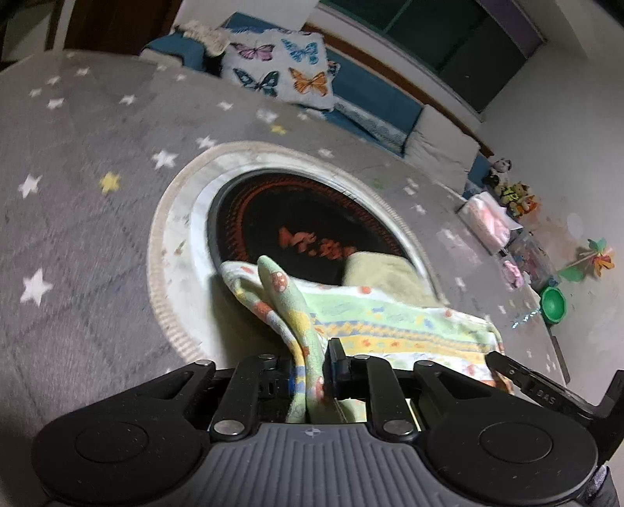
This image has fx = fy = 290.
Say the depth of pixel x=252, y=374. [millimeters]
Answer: ~87 mm
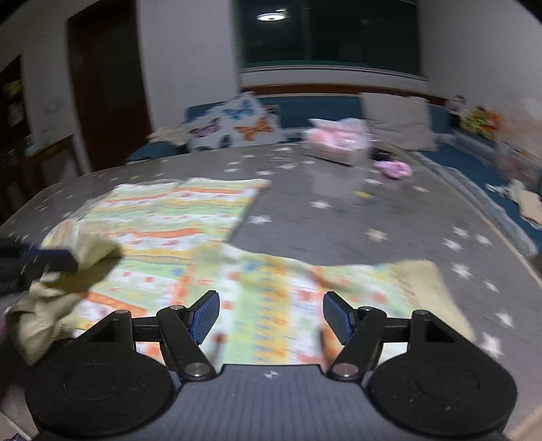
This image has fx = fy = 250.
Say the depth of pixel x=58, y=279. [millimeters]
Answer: ~206 mm
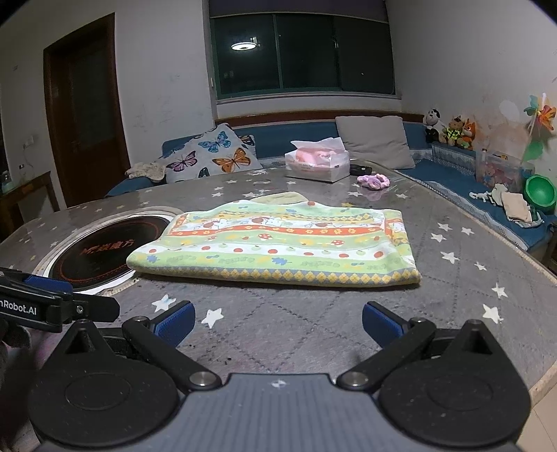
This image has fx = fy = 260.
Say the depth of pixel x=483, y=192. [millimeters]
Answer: ~1212 mm
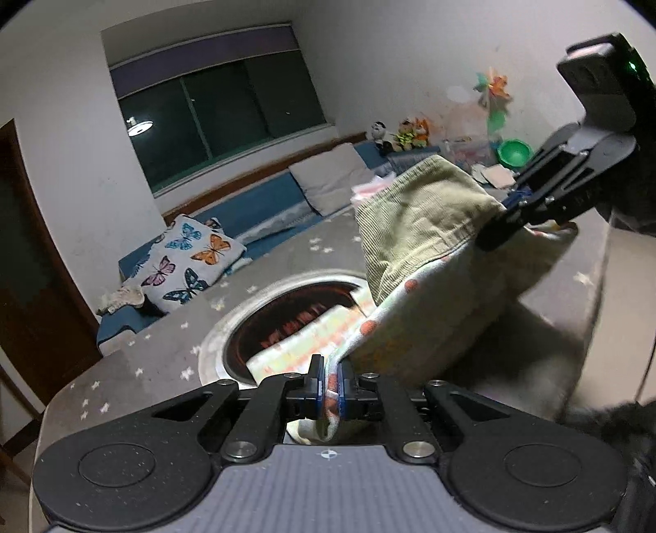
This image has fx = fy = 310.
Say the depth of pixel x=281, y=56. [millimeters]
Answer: ~2562 mm
